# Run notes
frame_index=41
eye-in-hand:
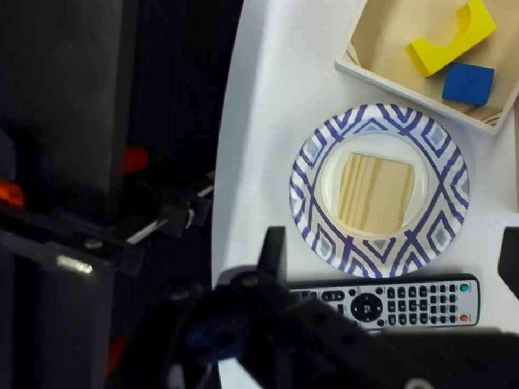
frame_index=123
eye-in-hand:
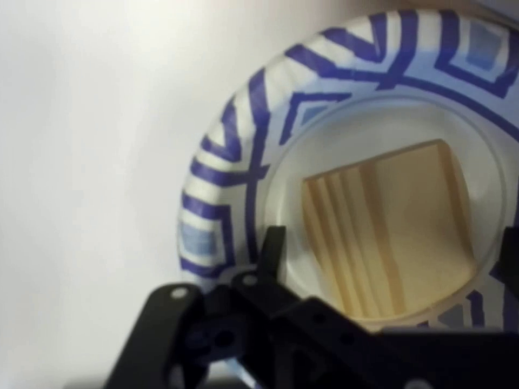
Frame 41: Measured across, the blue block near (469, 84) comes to 3.7 centimeters.
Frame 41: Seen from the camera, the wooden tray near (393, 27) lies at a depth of 33.1 centimeters.
